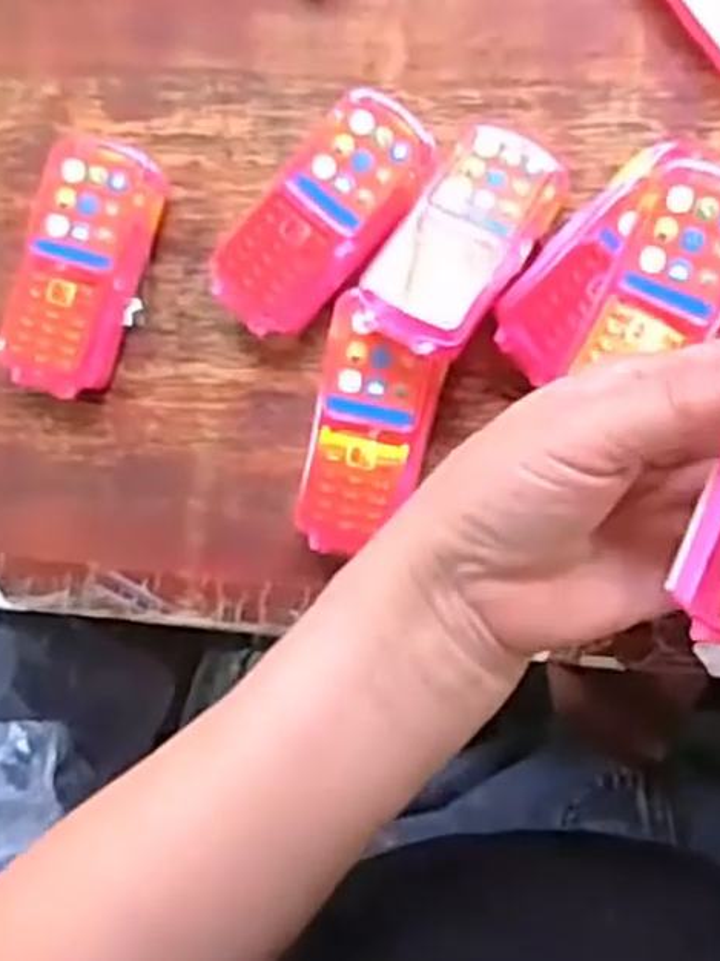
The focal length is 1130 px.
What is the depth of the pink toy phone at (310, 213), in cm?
45.6
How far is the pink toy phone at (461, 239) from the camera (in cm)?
43.3
